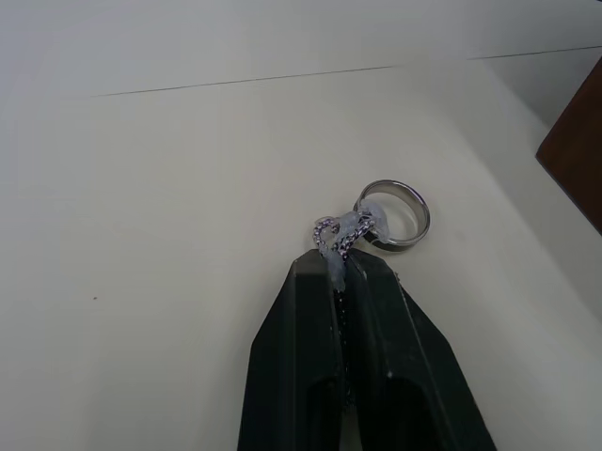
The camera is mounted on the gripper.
- how far away is point (248, 251) from the camera in this shot
- around 11.1 cm
- How distant is point (383, 74) from point (536, 373)?
- around 14.1 cm
- How far from the camera would you say point (536, 373) is?
- around 9.1 cm
- Tell me the distance between point (258, 93) and point (238, 169).
- around 5.1 cm
- Is point (258, 93) at less than 10 cm from the camera? Yes or no?
- no
- please estimate depth for point (360, 269)
- around 7.9 cm
- Give me the depth of point (144, 398).
- around 8.6 cm
